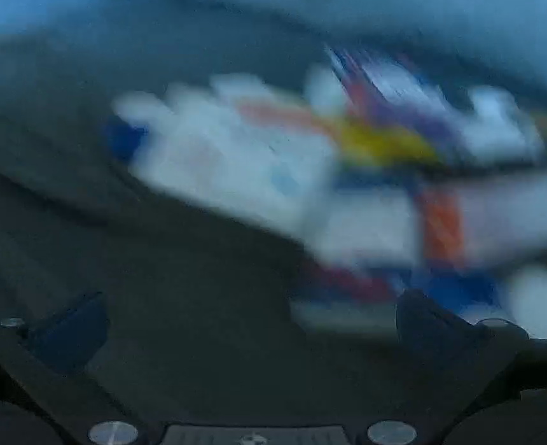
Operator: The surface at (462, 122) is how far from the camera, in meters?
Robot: About 0.287 m.
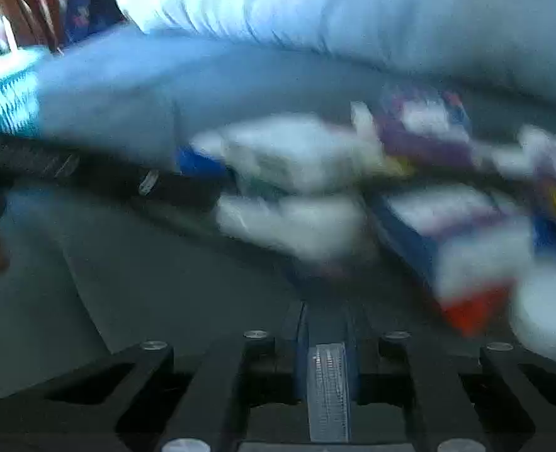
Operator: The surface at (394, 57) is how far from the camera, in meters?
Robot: About 0.510 m.
